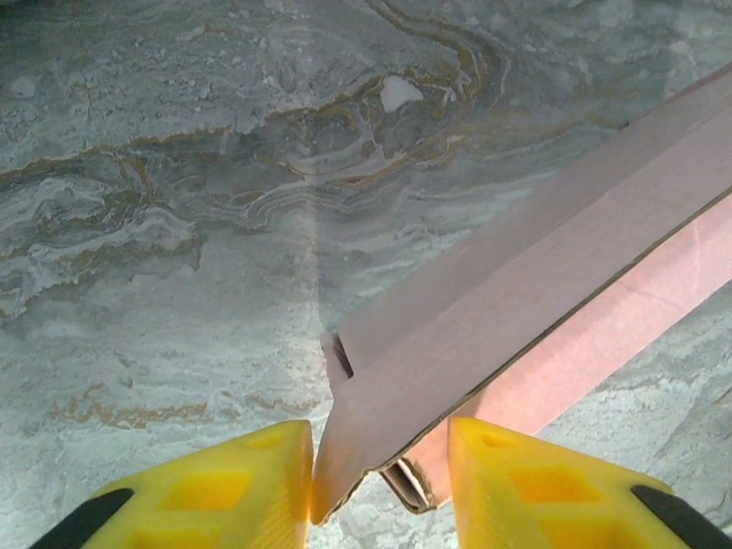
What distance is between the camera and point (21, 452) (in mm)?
208

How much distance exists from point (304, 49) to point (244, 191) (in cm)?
7.9

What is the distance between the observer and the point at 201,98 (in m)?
0.219

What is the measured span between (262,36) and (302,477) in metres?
0.216

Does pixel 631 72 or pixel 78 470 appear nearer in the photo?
pixel 78 470

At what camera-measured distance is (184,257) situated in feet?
0.714

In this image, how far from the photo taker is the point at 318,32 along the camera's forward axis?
0.227m

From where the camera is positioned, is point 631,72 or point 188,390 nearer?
point 188,390

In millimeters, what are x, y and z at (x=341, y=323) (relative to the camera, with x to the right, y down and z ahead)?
(-15, 24, 228)

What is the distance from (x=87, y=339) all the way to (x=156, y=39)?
0.489 ft

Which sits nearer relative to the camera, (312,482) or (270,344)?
(312,482)

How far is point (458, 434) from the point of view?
82 mm

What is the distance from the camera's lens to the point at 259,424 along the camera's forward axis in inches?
8.69

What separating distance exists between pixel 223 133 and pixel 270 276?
0.074 m

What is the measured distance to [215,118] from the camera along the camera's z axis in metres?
0.220

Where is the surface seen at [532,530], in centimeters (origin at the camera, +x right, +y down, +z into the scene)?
(2.0, 3.1, 5.5)

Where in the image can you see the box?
(515, 296)

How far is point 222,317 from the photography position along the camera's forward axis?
0.720ft
